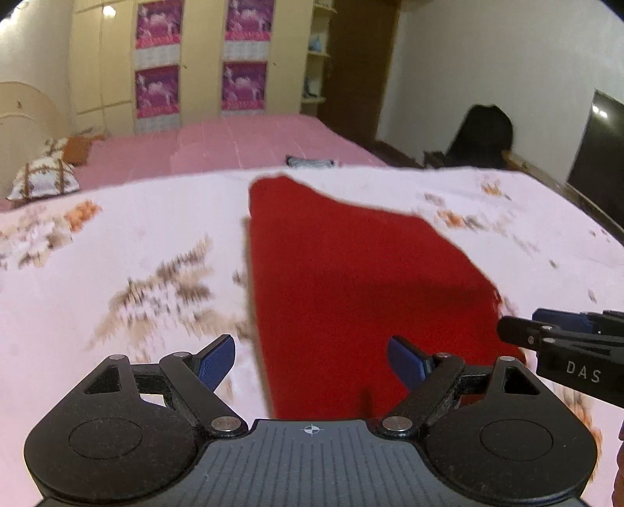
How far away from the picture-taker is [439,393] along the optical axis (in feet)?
0.240

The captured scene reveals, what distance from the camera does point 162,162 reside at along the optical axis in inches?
48.48

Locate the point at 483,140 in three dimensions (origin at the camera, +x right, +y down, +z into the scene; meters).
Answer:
(1.373, -1.030, 1.871)

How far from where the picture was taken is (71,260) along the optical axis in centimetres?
27.5

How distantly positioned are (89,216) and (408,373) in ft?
1.514

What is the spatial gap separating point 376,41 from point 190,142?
259.5 centimetres

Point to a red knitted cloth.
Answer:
(351,280)

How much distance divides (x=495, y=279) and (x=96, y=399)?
42.2 cm

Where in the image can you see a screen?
[596,148]

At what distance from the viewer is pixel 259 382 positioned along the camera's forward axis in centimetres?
21.0

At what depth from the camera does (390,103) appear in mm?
3060

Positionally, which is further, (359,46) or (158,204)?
(359,46)

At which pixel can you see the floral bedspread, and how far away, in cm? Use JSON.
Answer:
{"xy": [117, 234], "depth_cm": 32.3}

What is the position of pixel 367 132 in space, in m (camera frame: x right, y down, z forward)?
(0.692, -1.688, 3.295)

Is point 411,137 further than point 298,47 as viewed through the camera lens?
Yes

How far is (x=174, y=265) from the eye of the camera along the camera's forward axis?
298mm

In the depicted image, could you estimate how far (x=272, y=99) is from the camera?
89.65 inches

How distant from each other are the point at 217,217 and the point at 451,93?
2830mm

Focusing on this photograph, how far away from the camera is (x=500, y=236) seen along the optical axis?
1.416ft

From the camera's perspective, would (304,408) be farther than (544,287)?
No
